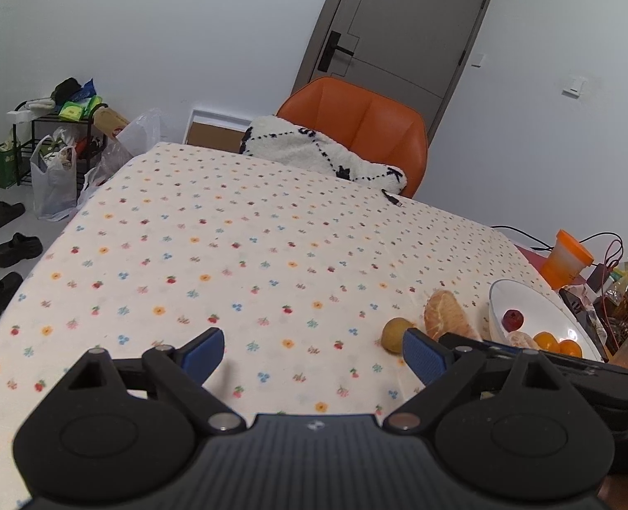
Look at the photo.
The point at 551,91 lies at roughly 84.1 cm from the camera.
A string stretched from the flowered tablecloth at 235,247 to the point at 565,266 would measure 58.2 cm.
Along the camera's viewing axis, the point at 534,317 is 30.5 cm out.
The camera sees the flowered tablecloth at 235,247 at a depth of 25.9 cm.
The estimated distance from the point at 114,175 to the point at 386,293 is 31.7 cm.
Between the point at 565,266 and the point at 114,175, the greater distance from the camera belongs to the point at 565,266.
